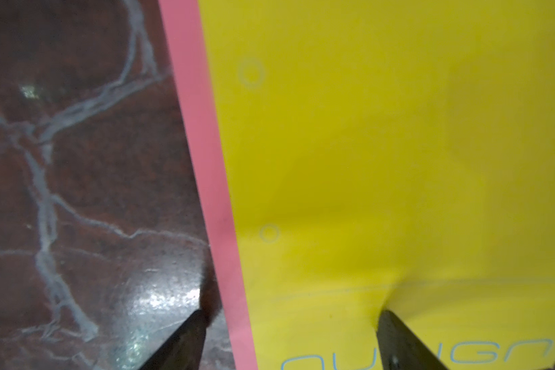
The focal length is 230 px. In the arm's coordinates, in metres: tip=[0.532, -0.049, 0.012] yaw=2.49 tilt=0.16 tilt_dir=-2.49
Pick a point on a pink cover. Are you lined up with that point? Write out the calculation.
Pink cover: pixel (224, 240)
Going straight down, the gripper lands at: (292, 319)
Gap right in the picture ~ -0.026 m
Gap up in the picture ~ 0.036 m
Picture right, in the arm's axes = (cos(yaw), sin(yaw)) = (cos(2.49), sin(2.49)) = (-0.795, 0.606)
Picture up, in the arm's axes = (-sin(yaw), cos(yaw)) = (-0.606, -0.795)
Move = gap right * picture right + gap up * picture up = -0.026 * (-0.795, 0.606) + 0.036 * (-0.606, -0.795) = (-0.001, -0.044) m
Goal = tip + move = (0.532, -0.049) + (-0.001, -0.044) = (0.531, -0.093) m
Distance to move = sqrt((-0.001)**2 + (-0.044)**2) = 0.044 m
Lined up (within 0.02 m)? 0.044 >= 0.02, so no
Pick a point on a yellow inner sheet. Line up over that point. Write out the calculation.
Yellow inner sheet: pixel (420, 114)
Going straight down, the gripper lands at: (292, 319)
Gap right in the picture ~ 0.040 m
Gap up in the picture ~ 0.077 m
Picture right, in the arm's axes = (cos(yaw), sin(yaw)) = (cos(2.49), sin(2.49)) = (-0.795, 0.606)
Picture up, in the arm's axes = (-sin(yaw), cos(yaw)) = (-0.606, -0.795)
Move = gap right * picture right + gap up * picture up = 0.040 * (-0.795, 0.606) + 0.077 * (-0.606, -0.795) = (-0.078, -0.037) m
Goal = tip + move = (0.532, -0.049) + (-0.078, -0.037) = (0.454, -0.086) m
Distance to move = sqrt((-0.078)**2 + (-0.037)**2) = 0.086 m
Lined up to begin with (within 0.02 m)? 0.086 >= 0.02, so no
